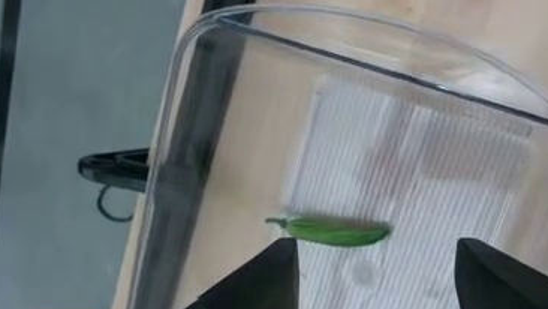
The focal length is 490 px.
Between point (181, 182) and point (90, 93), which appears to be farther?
point (90, 93)

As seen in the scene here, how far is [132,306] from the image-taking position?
0.343m

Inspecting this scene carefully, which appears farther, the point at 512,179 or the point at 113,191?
the point at 113,191

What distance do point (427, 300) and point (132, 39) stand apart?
1356mm

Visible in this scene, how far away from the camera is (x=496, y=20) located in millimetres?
227

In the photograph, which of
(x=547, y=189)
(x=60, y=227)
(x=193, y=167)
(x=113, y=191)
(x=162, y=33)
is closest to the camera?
(x=547, y=189)

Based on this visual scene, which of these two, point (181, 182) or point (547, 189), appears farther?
point (181, 182)

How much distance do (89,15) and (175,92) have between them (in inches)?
53.48

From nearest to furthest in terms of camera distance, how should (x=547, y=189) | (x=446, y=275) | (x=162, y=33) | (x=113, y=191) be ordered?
1. (x=547, y=189)
2. (x=446, y=275)
3. (x=162, y=33)
4. (x=113, y=191)

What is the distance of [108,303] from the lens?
5.327 feet

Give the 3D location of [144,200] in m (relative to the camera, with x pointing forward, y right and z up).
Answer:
(0.320, -0.081, -0.029)

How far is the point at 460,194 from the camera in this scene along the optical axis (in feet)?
0.795

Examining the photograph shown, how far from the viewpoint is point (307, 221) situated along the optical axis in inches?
11.11

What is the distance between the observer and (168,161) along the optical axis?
1.013 feet

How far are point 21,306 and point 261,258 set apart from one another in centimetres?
203.3

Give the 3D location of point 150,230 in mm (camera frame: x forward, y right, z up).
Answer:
(320, -78, -49)

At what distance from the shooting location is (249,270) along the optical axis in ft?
0.290

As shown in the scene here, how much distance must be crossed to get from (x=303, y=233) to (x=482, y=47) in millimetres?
139

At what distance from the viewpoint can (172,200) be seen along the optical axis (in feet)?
1.033

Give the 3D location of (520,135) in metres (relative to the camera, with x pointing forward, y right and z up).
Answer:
(0.227, 0.121, 0.009)

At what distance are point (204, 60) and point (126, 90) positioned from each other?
1.261 metres

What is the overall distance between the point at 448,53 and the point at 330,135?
7.7cm

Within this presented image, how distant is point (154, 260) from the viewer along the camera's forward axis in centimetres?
32.9
